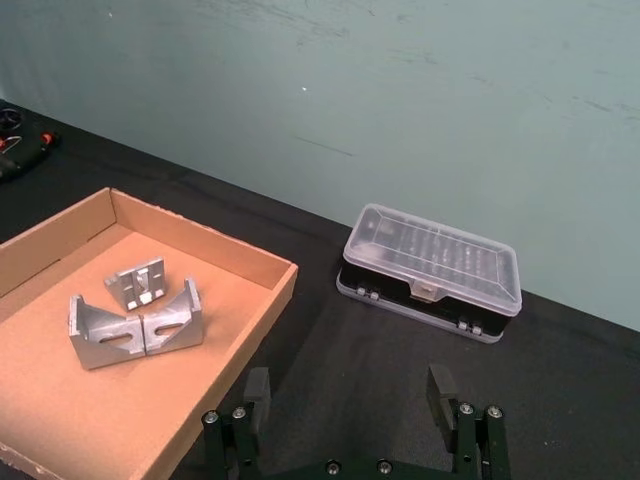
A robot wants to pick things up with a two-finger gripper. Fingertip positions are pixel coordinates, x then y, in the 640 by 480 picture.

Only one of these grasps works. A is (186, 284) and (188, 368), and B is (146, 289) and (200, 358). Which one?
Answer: A

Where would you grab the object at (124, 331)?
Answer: [[73, 367], [205, 326]]

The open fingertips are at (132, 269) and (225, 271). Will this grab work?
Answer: No

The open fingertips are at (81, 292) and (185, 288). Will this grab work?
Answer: Yes

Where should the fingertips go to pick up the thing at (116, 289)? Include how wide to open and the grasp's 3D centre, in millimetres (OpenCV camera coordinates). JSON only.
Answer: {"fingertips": [[78, 298], [190, 285]], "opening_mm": 82, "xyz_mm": [-146, 41, 314]}

